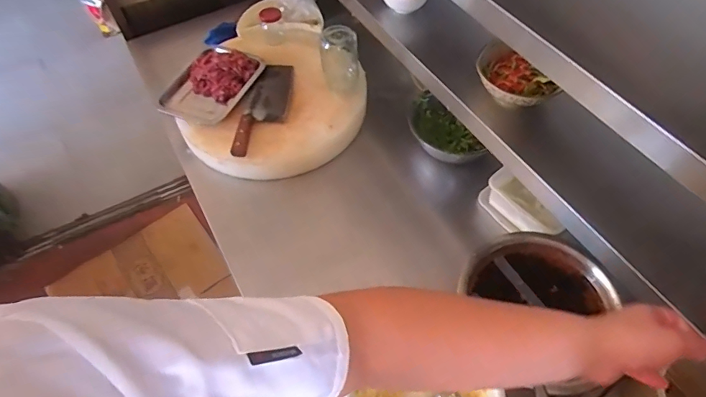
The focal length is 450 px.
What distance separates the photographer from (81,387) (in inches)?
8.73

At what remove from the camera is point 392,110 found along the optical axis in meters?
1.075

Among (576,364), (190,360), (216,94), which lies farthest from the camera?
(216,94)

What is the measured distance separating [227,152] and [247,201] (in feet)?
0.462

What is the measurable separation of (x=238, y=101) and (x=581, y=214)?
781 mm

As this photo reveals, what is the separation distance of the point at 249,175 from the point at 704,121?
37.06 inches

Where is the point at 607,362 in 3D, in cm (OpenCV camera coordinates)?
(25.4, 16.3, 44.7)

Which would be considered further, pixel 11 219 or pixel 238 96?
pixel 11 219

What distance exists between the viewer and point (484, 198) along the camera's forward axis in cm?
97.2

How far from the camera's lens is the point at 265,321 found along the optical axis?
0.339m

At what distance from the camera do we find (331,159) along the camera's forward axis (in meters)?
1.067

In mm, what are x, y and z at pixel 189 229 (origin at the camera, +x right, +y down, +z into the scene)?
(-682, 130, 1865)

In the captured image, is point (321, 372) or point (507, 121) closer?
point (321, 372)

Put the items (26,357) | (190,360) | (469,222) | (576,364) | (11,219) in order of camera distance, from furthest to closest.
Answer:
(11,219) → (469,222) → (576,364) → (190,360) → (26,357)

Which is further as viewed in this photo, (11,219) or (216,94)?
(11,219)

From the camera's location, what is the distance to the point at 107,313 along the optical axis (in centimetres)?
26.1

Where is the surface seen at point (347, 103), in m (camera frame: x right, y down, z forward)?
(-0.013, -0.224, 1.060)

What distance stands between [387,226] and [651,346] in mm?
643

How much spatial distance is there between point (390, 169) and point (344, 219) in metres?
0.161

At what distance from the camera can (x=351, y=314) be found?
0.413 meters

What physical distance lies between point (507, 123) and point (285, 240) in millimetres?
553

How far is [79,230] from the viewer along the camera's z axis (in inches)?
71.55

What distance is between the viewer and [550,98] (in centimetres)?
80.4
